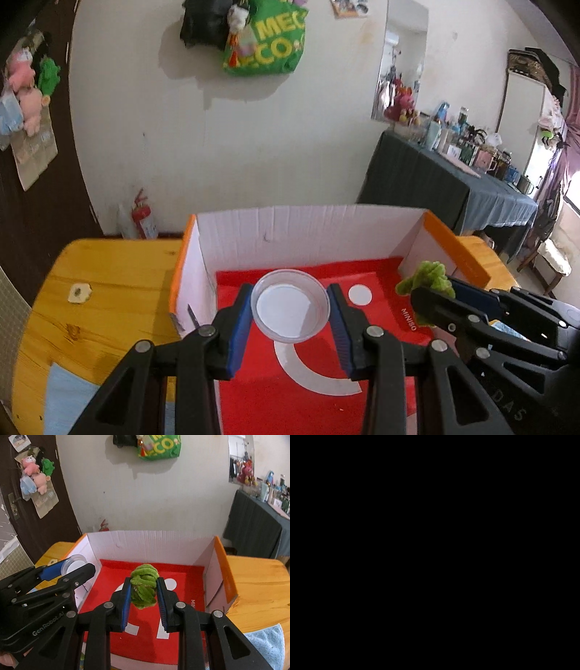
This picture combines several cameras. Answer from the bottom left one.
depth of the surface at (179, 523)
No need to be exact.
Answer: 48 inches
What distance separates the surface at (90, 486) from the surface at (220, 518)? No need to be exact.
Answer: 56 inches
How far does the surface at (220, 518) lie from the point of view of this shot? No need to be exact.
Answer: 41 inches
Tell me the distance from the camera to the surface at (169, 562). No need to be exact.
Answer: 11 inches
Is the surface at (235, 490) nearer the camera than the surface at (90, 486), or is it the reverse?
Answer: the surface at (235, 490)
In this photo, does the surface at (186, 495) lie less than 21 inches from the point the shot was taken from? Return a boolean.
Answer: false
